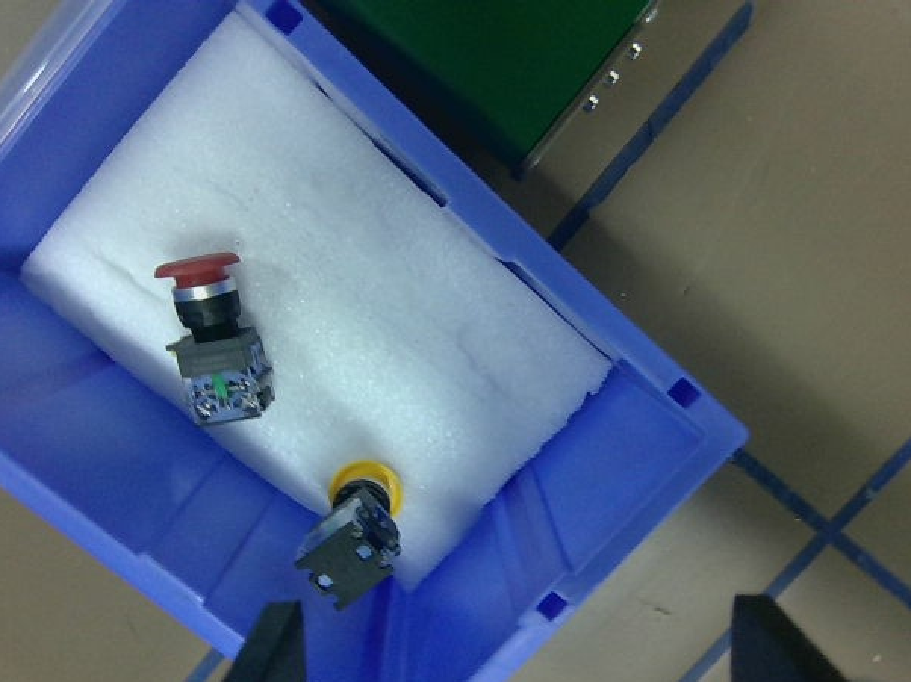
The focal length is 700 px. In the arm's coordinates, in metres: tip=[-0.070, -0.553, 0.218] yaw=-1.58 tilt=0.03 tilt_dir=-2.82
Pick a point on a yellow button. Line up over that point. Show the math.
Yellow button: pixel (353, 540)
Going straight down, the gripper lands at: (481, 419)
Offset right in the picture ≈ -0.058 m
Offset up in the picture ≈ -0.035 m
Picture right, in the arm's axes = (cos(yaw), sin(yaw)) = (cos(-1.58), sin(-1.58)) = (-0.009, -1.000)
Picture up, in the arm's axes = (-sin(yaw), cos(yaw)) = (1.000, -0.009)
Move = offset right * picture right + offset up * picture up = -0.058 * (-0.009, -1.000) + (-0.035) * (1.000, -0.009) = (-0.034, 0.058) m
Target = tip + move = (-0.070, -0.553) + (-0.034, 0.058) = (-0.104, -0.495) m
Length of the move = sqrt((-0.034)^2 + 0.058^2) = 0.067 m
Lined up before the move (within 0.02 m)? 0.067 >= 0.02, so no
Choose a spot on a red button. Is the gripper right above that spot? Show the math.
Red button: pixel (209, 339)
Going straight down, the gripper lands at: (481, 419)
Offset right in the picture ≈ -0.128 m
Offset up in the picture ≈ 0.048 m
Picture right, in the arm's axes = (cos(yaw), sin(yaw)) = (cos(-1.58), sin(-1.58)) = (-0.009, -1.000)
Picture up, in the arm's axes = (-sin(yaw), cos(yaw)) = (1.000, -0.009)
Move = offset right * picture right + offset up * picture up = -0.128 * (-0.009, -1.000) + 0.048 * (1.000, -0.009) = (0.049, 0.128) m
Target = tip + move = (-0.070, -0.553) + (0.049, 0.128) = (-0.021, -0.425) m
Length of the move = sqrt(0.049^2 + 0.128^2) = 0.137 m
Lined up (within 0.02 m)? 0.137 >= 0.02, so no
